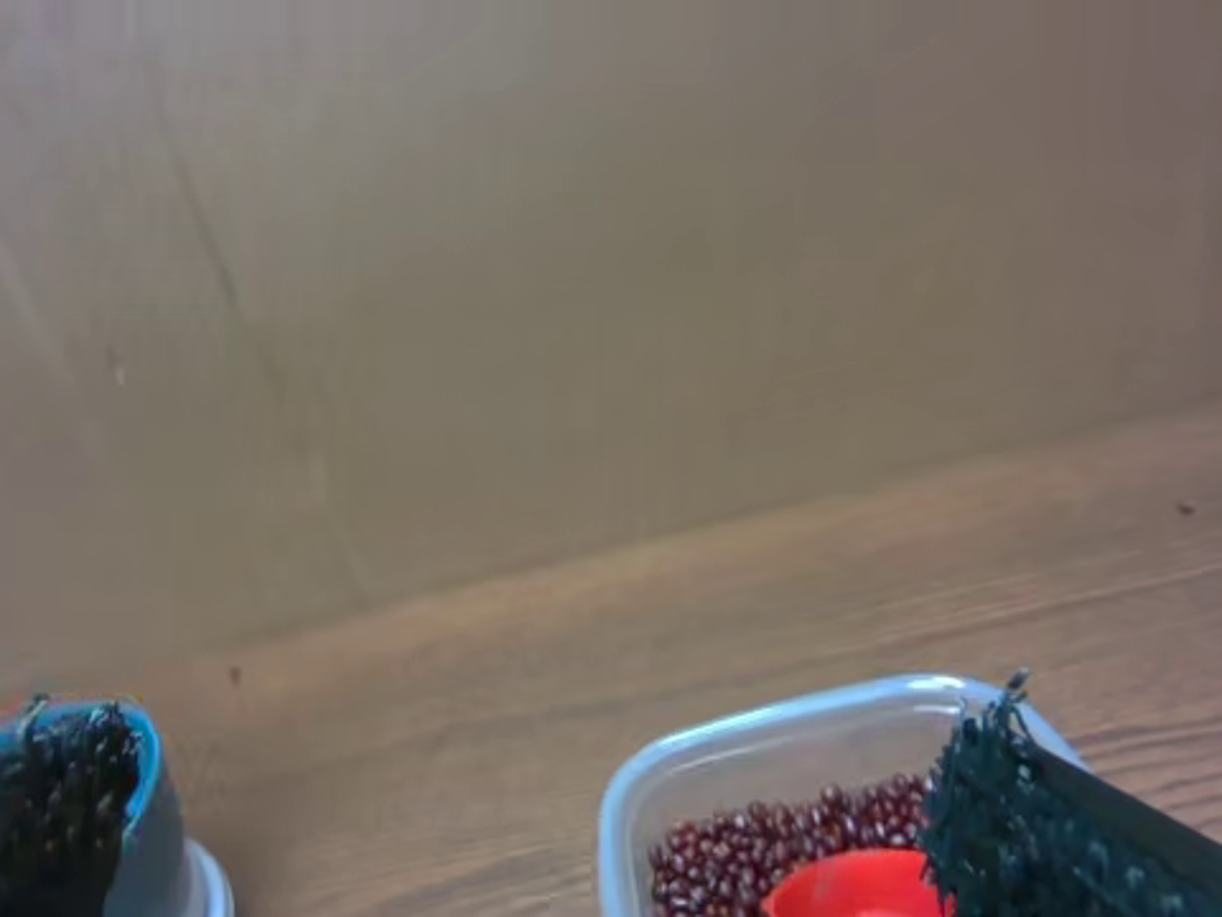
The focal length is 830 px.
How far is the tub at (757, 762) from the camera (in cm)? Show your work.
Real size ≈ 14.5 cm
Edge pixels: (597, 857), (944, 674)
Apparent size = √((944 - 597)² + (857 - 674)²) = 392 px
Depth = focal length · real size / apparent size = 830 · 14.5 / 392 = 30.7 cm
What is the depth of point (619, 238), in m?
0.519
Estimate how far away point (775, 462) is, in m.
0.581
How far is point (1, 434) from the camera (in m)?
0.576
